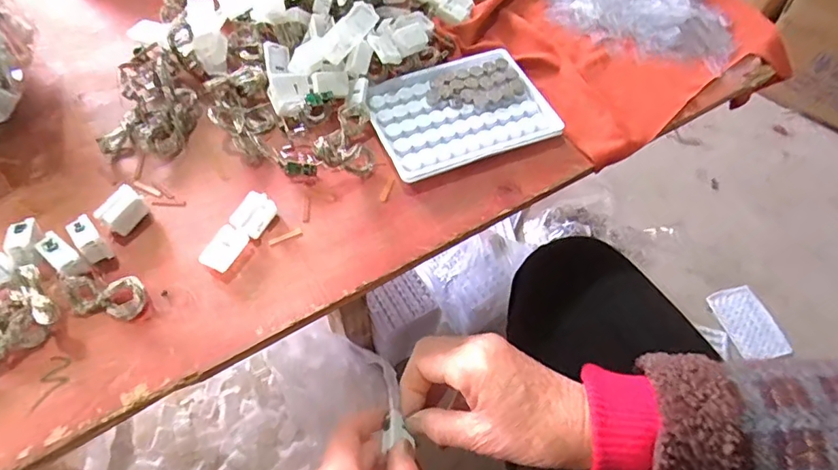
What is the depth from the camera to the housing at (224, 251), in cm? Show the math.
Edge pixels: (239, 230), (209, 268)
Real size parallel to the image plane ~ 3.0 cm
Size in pixels = sqrt((239 - 209)**2 + (268 - 230)**2) = 48 px
Focal length ~ 510 px
Distance = focal length * real size / size in pixels = 510 * 3.0 / 48 = 31.9 cm
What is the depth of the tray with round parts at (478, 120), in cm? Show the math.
Edge pixels: (379, 142), (538, 90)
Real size parallel to the image plane ~ 12.8 cm
Size in pixels = sqrt((538 - 379)**2 + (142 - 90)**2) = 167 px
Distance = focal length * real size / size in pixels = 510 * 12.8 / 167 = 39.1 cm
